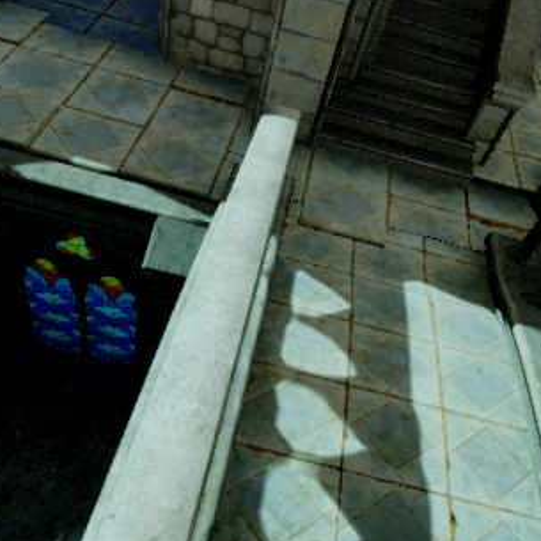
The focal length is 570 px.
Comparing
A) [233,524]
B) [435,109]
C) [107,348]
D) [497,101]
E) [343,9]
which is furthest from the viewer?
[107,348]

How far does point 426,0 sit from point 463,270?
3894 millimetres

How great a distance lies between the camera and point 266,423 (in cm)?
464

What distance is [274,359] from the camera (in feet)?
16.5

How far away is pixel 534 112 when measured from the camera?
8.90 metres

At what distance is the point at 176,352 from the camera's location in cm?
314

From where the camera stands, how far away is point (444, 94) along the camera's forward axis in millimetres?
7489

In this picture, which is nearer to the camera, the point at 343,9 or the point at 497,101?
the point at 343,9

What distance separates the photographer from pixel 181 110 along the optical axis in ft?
24.5

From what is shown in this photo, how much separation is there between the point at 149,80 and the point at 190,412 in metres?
6.01

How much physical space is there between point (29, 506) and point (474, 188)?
8740mm

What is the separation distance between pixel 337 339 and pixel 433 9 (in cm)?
514

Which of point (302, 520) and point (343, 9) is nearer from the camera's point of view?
point (302, 520)

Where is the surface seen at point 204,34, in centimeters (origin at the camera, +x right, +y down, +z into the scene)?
(-91, -333, 763)

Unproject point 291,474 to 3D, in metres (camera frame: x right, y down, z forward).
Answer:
(0.17, 1.46, 4.41)

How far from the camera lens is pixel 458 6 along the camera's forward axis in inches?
297

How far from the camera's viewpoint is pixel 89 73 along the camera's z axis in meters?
7.59

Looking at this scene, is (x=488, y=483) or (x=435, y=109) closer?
(x=488, y=483)

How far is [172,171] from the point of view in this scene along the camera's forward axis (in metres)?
6.68

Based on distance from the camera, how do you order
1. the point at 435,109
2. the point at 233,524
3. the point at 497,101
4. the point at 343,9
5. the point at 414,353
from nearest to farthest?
the point at 233,524 < the point at 414,353 < the point at 343,9 < the point at 497,101 < the point at 435,109

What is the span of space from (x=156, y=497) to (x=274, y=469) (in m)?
1.88

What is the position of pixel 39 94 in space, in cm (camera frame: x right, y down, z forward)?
(-292, -227, 713)

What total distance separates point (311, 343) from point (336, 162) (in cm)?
304
